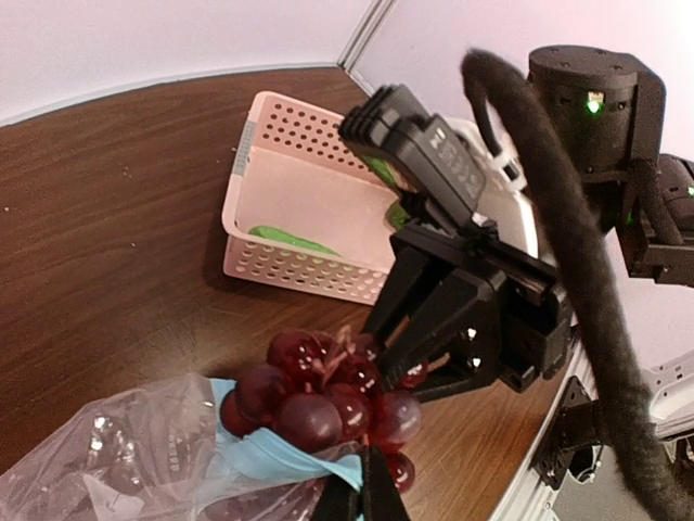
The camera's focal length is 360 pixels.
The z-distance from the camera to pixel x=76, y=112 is 333 mm.
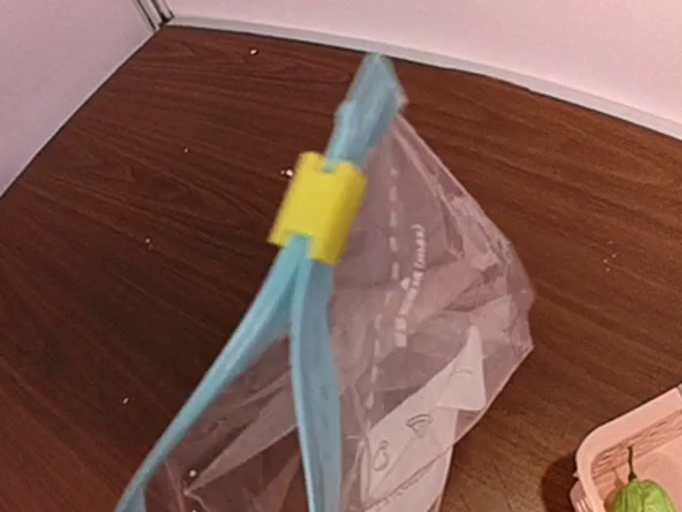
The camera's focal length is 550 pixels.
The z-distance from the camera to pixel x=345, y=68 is 549 mm.
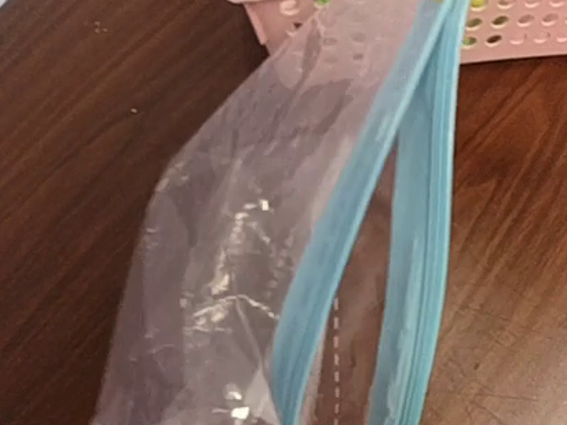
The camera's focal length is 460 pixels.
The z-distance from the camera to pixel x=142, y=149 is 261 mm.
